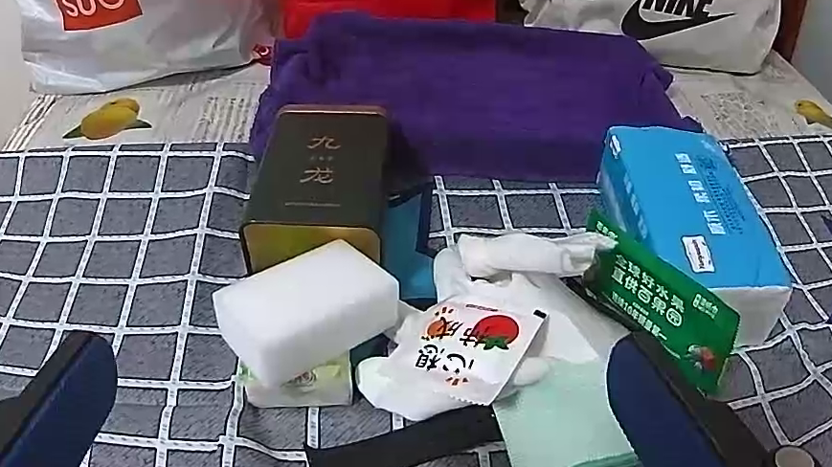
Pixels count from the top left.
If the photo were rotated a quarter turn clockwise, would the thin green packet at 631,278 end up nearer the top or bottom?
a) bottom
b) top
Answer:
a
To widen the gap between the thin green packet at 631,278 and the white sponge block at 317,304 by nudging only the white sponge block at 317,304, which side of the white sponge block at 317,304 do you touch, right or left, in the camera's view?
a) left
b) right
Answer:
b
